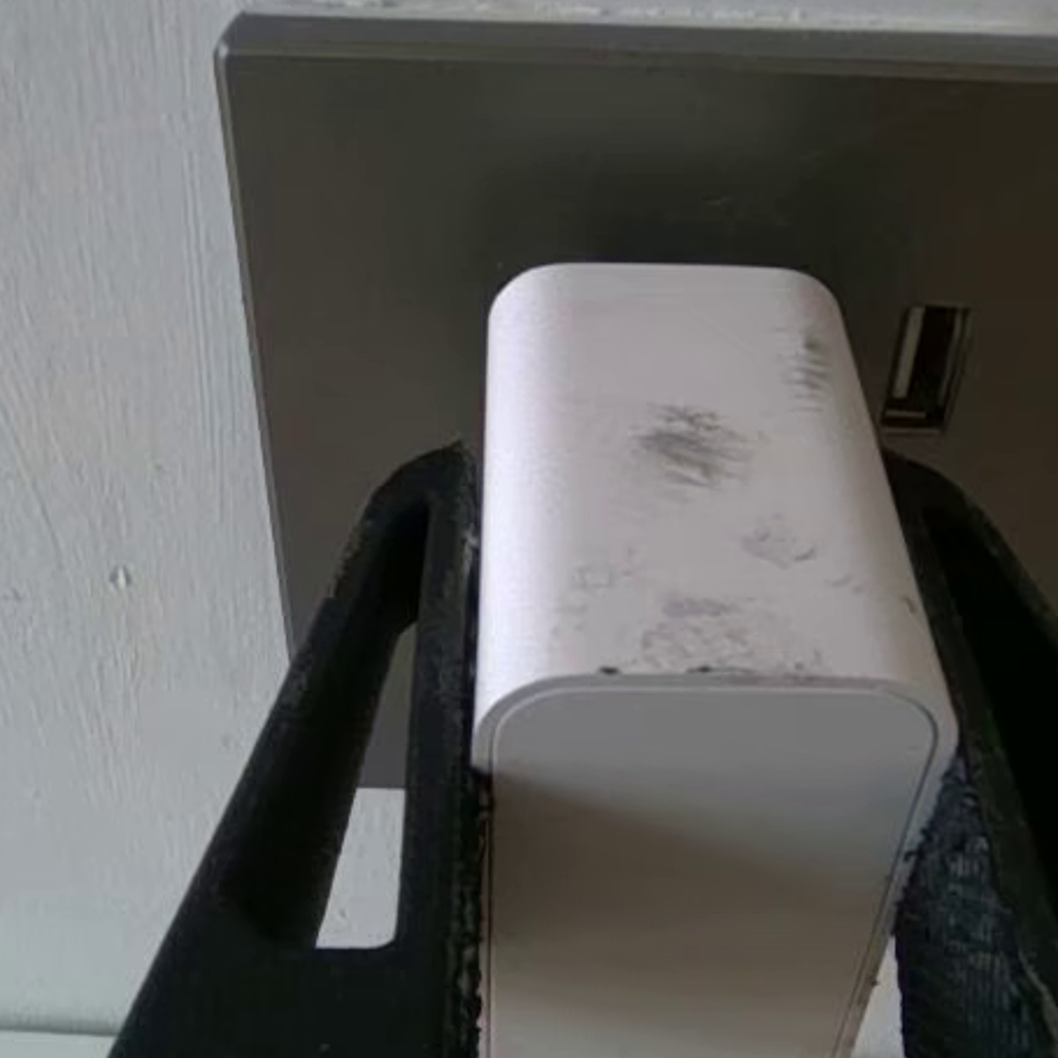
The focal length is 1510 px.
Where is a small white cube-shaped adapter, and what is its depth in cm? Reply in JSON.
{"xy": [715, 731], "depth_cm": 9.2}
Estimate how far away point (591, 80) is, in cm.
11.2
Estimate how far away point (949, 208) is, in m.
0.118
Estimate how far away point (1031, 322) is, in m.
0.124
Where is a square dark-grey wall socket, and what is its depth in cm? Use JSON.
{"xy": [1026, 184], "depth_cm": 11.6}
